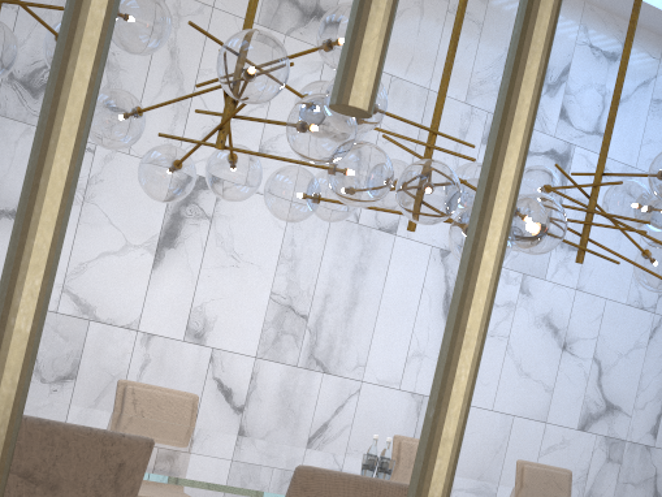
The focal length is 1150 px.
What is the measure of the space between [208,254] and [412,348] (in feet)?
6.63

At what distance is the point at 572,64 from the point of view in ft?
34.4

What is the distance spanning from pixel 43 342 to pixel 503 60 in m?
4.62

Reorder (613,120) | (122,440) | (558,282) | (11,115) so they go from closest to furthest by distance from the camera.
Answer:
(122,440) < (613,120) < (11,115) < (558,282)

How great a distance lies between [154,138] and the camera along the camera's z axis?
8630mm

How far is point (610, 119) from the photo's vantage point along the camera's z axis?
6.14 meters

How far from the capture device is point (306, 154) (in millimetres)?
4570

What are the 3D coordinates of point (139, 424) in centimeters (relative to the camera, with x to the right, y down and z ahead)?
(-94, 86, 561)

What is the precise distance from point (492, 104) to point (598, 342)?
247 centimetres

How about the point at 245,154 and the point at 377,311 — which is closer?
the point at 245,154

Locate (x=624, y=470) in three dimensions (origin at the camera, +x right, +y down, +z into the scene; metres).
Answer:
(2.81, 2.12, 10.91)

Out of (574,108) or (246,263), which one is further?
(574,108)

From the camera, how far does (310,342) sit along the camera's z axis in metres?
9.28

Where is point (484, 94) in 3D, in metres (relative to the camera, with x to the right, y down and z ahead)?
(1.32, -1.31, 10.03)

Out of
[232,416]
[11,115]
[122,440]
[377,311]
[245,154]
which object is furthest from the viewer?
[377,311]

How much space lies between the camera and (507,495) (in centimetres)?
648

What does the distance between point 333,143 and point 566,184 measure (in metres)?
6.31

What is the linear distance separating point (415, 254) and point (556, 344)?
1728 mm

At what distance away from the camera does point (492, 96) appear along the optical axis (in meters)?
10.1

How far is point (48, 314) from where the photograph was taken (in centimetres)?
828

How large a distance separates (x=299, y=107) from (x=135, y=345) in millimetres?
4432

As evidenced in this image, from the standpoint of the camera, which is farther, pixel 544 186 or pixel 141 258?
pixel 141 258

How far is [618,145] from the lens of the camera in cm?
1075
